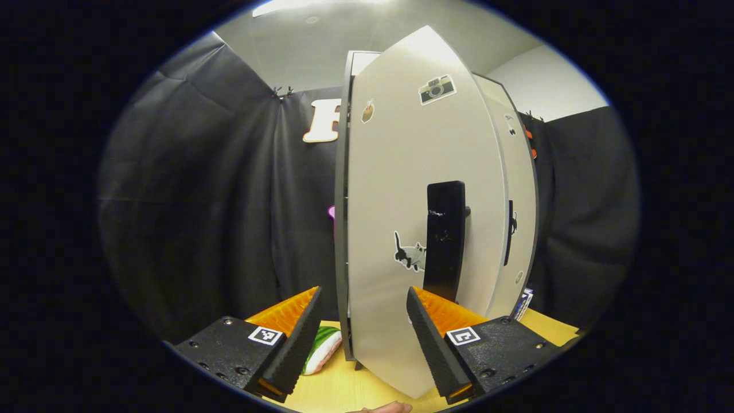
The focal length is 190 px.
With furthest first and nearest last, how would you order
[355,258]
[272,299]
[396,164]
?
[272,299] > [355,258] > [396,164]

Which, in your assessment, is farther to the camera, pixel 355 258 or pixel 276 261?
pixel 276 261

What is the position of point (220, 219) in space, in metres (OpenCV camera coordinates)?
(-0.473, 0.042, 0.454)

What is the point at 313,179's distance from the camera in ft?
2.45

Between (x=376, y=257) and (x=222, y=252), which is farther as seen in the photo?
(x=222, y=252)

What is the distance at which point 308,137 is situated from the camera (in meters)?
0.74

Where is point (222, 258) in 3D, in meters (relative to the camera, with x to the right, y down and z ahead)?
(-0.477, 0.191, 0.444)

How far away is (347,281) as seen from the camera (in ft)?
1.00

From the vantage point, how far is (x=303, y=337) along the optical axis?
0.07 metres

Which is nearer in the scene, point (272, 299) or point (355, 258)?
point (355, 258)

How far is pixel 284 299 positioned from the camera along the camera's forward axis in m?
0.72

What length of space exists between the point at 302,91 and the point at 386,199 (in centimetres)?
99.8

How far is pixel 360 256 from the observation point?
0.28m

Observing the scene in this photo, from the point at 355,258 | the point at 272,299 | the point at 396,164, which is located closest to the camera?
the point at 396,164

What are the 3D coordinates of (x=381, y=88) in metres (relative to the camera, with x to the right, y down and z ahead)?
(0.025, -0.227, 0.245)

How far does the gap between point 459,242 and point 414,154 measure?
0.13m

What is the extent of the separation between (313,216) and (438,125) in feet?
2.18

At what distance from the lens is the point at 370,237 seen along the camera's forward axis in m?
0.27

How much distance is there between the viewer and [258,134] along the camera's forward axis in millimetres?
638

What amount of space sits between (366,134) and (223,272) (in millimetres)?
631

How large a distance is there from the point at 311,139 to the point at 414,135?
670 mm

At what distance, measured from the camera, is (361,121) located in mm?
284

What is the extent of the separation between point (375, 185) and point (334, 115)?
67.6cm
